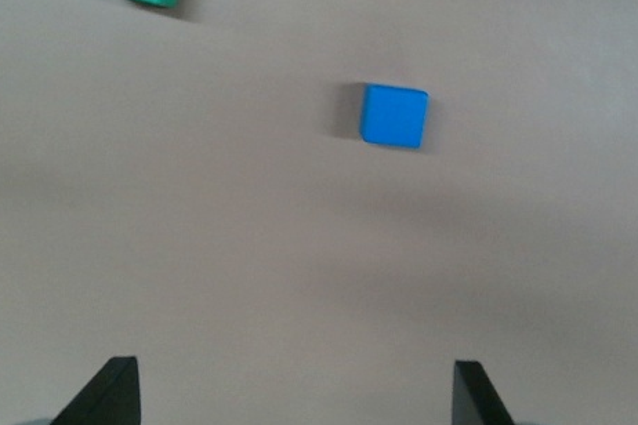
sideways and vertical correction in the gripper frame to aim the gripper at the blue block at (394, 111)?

Right 2.4 in and up 3.3 in.

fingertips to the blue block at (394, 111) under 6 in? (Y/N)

N.

